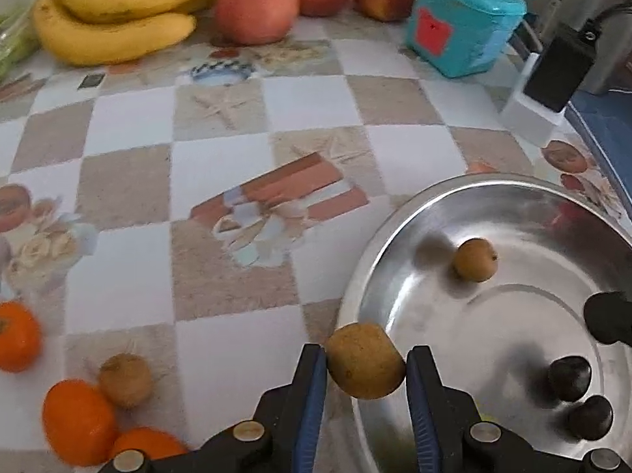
**Please compare the dark round fruit at (569, 375) and the brown fruit at (367, 366) and say which is nearer to the camera. Tell me briefly.**
Should be the brown fruit.

**Find the true width of the brown fruit at (367, 366). Tell me briefly.**
About 2.1 centimeters across.

